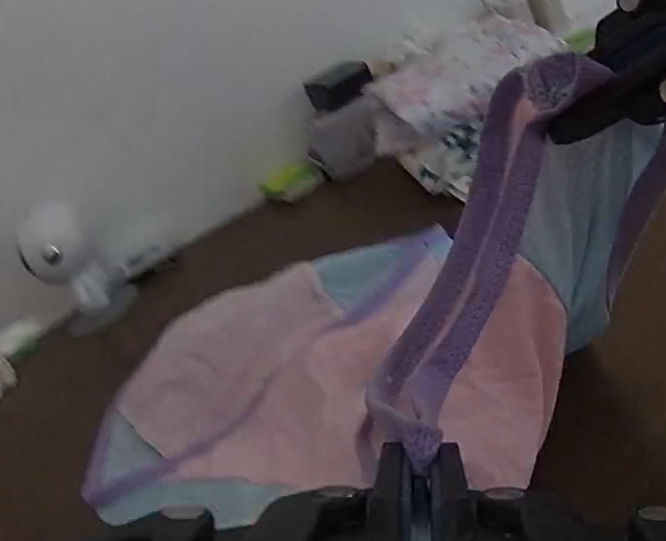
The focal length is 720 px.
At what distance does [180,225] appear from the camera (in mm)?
812

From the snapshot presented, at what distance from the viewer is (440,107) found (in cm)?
54.7

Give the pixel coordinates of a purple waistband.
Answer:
(477, 270)

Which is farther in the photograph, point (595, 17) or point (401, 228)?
point (595, 17)

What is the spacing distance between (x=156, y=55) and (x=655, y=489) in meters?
0.669

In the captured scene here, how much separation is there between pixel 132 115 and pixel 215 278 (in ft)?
0.753

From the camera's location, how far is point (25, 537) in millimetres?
441

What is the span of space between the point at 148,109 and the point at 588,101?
2.112 feet

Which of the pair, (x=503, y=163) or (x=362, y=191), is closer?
(x=503, y=163)

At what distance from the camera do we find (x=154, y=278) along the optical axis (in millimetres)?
755

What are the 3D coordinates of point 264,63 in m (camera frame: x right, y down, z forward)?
(-0.078, -0.228, 0.766)

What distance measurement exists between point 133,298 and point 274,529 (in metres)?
0.669

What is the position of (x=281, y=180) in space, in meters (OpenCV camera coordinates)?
(-0.057, -0.097, 0.773)

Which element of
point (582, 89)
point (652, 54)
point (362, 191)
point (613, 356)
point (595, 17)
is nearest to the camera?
point (652, 54)

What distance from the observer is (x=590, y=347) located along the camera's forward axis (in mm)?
340

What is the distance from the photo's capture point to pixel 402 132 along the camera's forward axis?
1.820 feet

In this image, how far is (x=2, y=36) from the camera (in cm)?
70.0

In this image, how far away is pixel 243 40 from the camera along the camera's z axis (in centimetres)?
75.4
